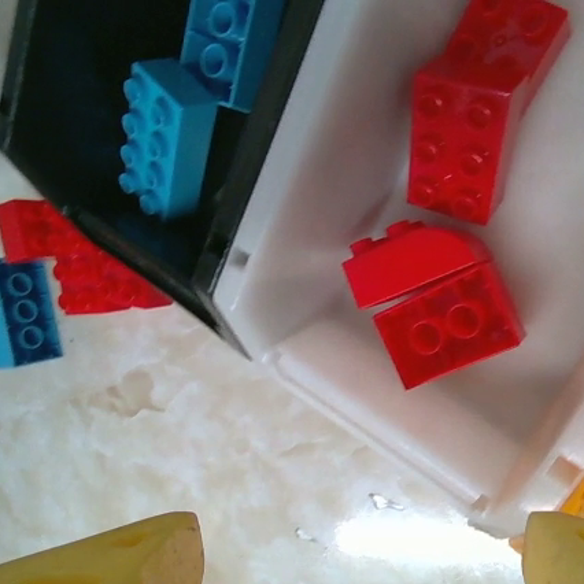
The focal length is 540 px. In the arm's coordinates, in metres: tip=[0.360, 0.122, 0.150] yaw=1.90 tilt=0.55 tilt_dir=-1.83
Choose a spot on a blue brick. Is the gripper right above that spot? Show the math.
Blue brick: at (169, 122)
Going straight down, the gripper lands at: (516, 373)
Gap right in the image ≈ -0.136 m
Gap up in the image ≈ 0.101 m
Image right, in the arm's axes = (cos(yaw), sin(yaw)) = (cos(1.90), sin(1.90)) = (-0.323, 0.946)
Image up, in the arm's axes = (-sin(yaw), cos(yaw)) = (-0.946, -0.323)
Move = gap right × image right + gap up × image up = -0.136 × (-0.323, 0.946) + 0.101 × (-0.946, -0.323) = (-0.052, -0.161) m
Goal = tip + move = (0.360, 0.122) + (-0.052, -0.161) = (0.308, -0.039) m
Distance to move = √((-0.052)² + (-0.161)²) = 0.169 m
Lined up (within 0.02 m)? 0.169 ≥ 0.02, so no
